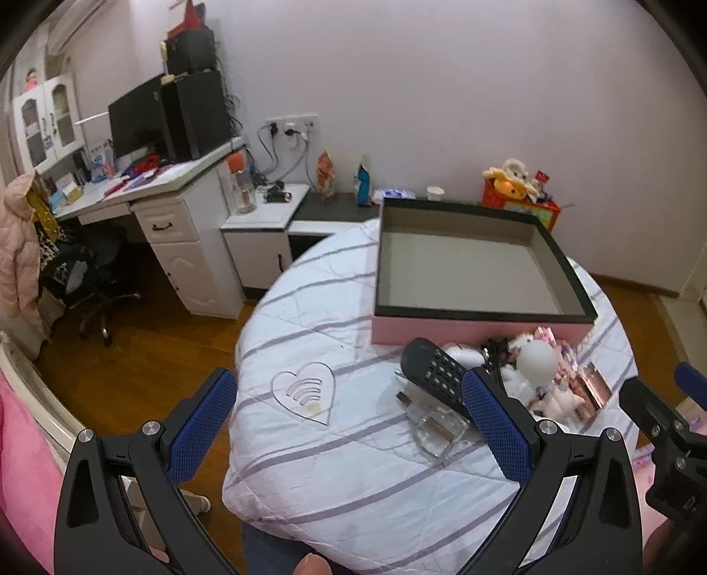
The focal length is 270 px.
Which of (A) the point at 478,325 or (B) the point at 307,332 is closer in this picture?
(A) the point at 478,325

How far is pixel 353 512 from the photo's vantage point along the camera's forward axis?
16.8 cm

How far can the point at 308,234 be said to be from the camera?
1.025 meters

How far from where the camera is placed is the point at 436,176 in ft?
3.720

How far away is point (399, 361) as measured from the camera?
273 millimetres

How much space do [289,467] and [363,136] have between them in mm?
1203

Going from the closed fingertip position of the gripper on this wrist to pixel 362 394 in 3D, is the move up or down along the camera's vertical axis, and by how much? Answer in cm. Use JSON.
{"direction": "down", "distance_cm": 6.5}

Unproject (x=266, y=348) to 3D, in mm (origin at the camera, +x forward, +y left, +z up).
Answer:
(288, 89, -64)

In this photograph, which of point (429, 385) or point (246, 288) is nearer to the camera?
point (429, 385)

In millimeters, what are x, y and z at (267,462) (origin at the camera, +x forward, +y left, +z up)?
(202, 72, -154)

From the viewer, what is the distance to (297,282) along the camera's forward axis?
0.363 metres

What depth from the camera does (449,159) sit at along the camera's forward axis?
3.481 feet

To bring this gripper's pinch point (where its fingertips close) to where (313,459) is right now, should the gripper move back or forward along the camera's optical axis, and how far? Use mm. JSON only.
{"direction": "forward", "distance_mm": 72}

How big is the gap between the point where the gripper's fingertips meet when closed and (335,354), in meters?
0.154

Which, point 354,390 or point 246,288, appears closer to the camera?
point 354,390

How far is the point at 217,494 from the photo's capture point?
26.95 inches

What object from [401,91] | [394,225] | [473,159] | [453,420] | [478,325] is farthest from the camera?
[473,159]

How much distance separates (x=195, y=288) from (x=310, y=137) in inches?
33.85

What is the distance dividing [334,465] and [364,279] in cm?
23.4

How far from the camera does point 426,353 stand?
0.224 metres

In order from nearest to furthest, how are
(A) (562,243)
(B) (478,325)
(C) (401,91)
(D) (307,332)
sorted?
(B) (478,325)
(D) (307,332)
(C) (401,91)
(A) (562,243)

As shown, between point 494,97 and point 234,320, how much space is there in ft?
5.163

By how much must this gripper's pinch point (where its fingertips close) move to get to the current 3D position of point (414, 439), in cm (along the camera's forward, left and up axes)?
(8.2, -6.0, -9.8)

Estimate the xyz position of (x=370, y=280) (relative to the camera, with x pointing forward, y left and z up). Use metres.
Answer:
(0.363, -0.031, 0.014)

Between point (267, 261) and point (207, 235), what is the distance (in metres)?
0.289

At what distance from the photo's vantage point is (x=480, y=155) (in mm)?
1017

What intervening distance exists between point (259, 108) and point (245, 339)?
1.169 meters
